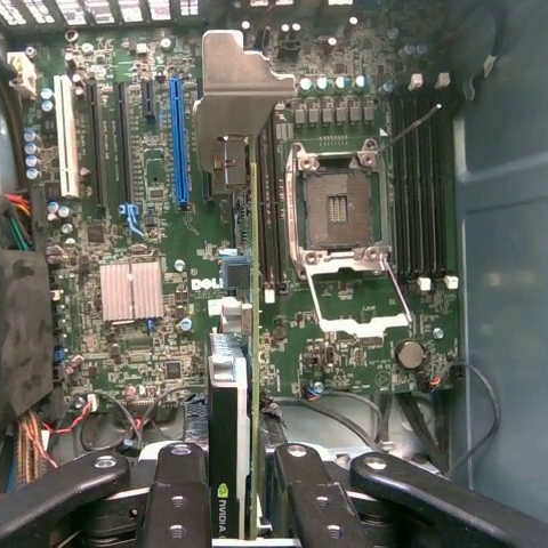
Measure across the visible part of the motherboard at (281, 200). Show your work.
Physical size ≈ 30.6 cm
Edge pixels: (45, 212), (453, 193)
Size in the image = √((453 - 45)² + (212 - 193)²) = 408 px
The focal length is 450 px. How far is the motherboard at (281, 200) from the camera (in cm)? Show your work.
Distance = focal length · physical size / size in the image = 450 · 30.6 / 408 = 33.8 cm
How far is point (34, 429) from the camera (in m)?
0.280
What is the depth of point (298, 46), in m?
0.326
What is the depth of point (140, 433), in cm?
33.4
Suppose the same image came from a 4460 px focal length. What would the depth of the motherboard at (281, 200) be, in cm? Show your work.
Distance = focal length · physical size / size in the image = 4460 · 30.6 / 408 = 334.5 cm
